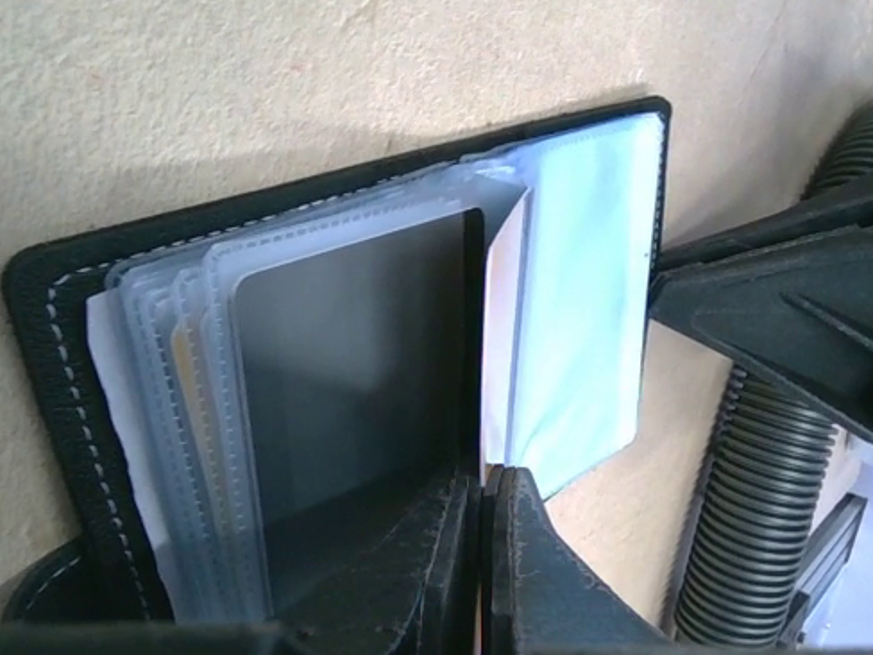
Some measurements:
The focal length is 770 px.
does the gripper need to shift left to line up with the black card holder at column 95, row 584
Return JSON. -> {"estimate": true}
